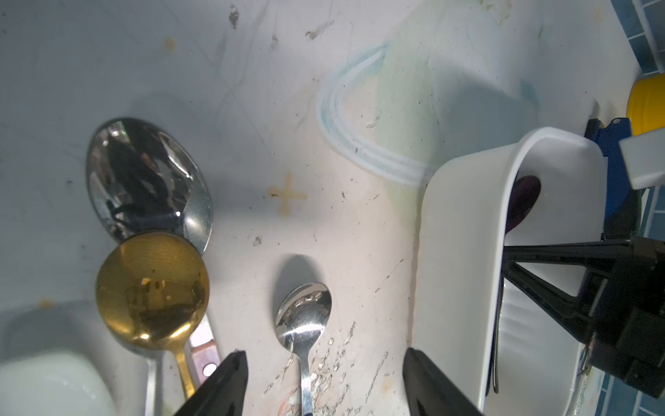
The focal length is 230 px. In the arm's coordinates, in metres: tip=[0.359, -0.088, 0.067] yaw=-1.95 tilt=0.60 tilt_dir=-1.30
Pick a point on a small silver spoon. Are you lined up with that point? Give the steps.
Small silver spoon: at (304, 317)
Spot straight below the gripper: (296, 310)
Error right in the picture: about 0.004 m
Error up in the picture: about -0.004 m
Picture right, in the arm's axes = (cos(yaw), sin(yaw)) = (cos(-1.95), sin(-1.95)) = (-0.370, -0.929)
Picture up, in the arm's axes = (-sin(yaw), cos(yaw)) = (0.929, -0.370)
Move = error right * picture right + error up * picture up = 0.004 * (-0.370, -0.929) + (-0.004) * (0.929, -0.370) = (-0.005, -0.002) m
New position = tip + move = (0.359, -0.088) + (-0.005, -0.002) = (0.354, -0.090) m
Length of the move = sqrt((-0.005)^2 + (-0.002)^2) = 0.005 m
Lined up (within 0.02 m)? 0.005 < 0.02, so yes
